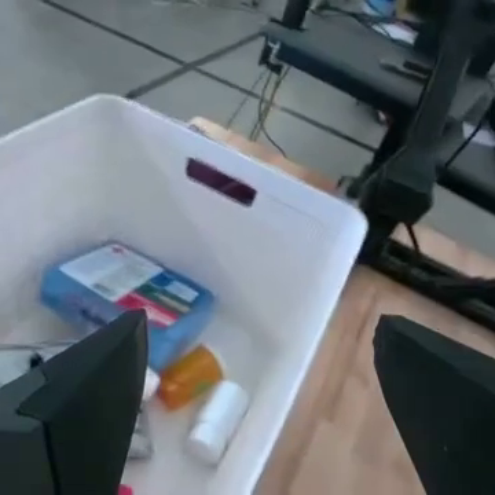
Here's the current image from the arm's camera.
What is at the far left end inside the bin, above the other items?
A blue package with a white and red label.

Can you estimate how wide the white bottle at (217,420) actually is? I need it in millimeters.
~35 mm

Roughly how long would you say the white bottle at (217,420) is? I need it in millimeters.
~77 mm

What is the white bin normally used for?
Storing or carrying items.

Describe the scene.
A white plastic bin holding a blue package, an orange bottle, a white bottle and a few other items sits on a wooden surface. Two dark gripper fingers reach in from the sides of the view. Black equipment and cables are in the background on a grey floor.

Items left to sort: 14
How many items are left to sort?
There are 14 items left to sort.

